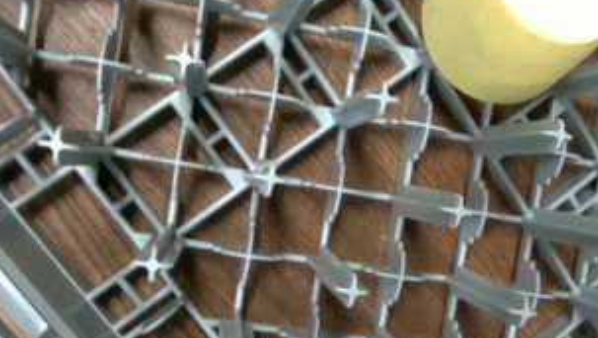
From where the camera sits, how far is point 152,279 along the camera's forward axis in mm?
317

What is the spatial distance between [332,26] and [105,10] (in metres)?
0.11

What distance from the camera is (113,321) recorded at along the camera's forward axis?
316 mm

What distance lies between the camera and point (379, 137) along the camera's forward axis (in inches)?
13.12

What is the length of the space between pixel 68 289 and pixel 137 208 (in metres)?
0.05

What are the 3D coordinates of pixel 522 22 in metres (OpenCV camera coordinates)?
(0.079, -0.051, 0.223)

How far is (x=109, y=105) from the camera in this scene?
31.4cm

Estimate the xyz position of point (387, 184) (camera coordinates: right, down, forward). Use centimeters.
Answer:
(4.7, 0.8, 33.4)

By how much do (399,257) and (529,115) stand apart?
0.10 meters

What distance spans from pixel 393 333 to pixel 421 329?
0.051ft

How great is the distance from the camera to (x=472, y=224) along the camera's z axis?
0.34m

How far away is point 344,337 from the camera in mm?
326

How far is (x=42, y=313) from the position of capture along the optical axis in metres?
0.26

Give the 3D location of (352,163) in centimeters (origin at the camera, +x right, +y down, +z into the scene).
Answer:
(2.8, -0.3, 33.2)

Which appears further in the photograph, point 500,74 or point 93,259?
point 93,259

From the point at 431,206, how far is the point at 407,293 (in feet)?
0.17

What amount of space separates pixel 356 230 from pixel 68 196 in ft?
0.46

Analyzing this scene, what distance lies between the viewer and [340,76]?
0.33m

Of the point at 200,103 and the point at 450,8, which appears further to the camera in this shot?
the point at 200,103

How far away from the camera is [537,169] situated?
1.094 feet

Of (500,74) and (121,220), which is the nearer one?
(500,74)
